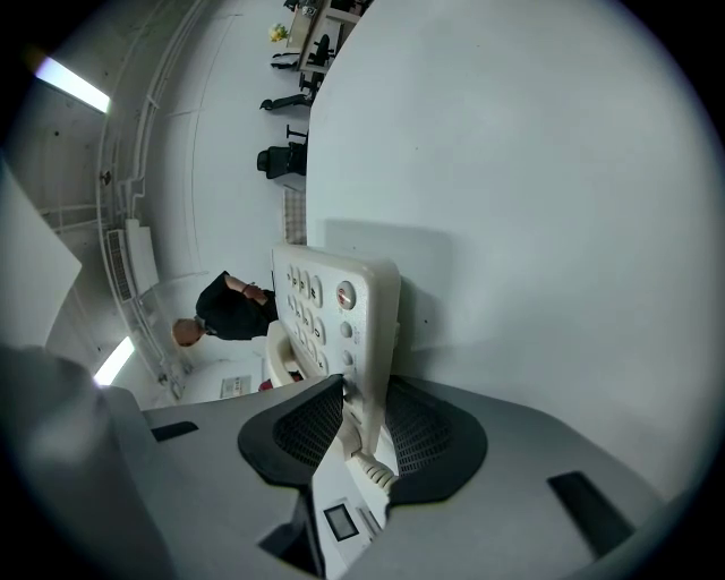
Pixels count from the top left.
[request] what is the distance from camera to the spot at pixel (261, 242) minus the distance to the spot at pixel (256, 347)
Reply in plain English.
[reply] Just about -0.48m.
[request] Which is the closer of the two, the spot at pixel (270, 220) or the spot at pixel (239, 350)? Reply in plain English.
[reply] That's the spot at pixel (270, 220).
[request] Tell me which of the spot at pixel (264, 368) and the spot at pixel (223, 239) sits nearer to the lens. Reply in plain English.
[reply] The closer one is the spot at pixel (223, 239).
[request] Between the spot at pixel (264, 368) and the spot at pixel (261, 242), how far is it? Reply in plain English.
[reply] It comes to 2.31m.
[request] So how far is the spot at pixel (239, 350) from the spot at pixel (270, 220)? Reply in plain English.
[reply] Straight line: 2.56m.
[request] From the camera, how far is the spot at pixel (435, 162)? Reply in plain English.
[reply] Depth: 0.06m.
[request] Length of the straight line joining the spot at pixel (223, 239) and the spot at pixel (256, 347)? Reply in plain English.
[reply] Best guess: 2.10m.
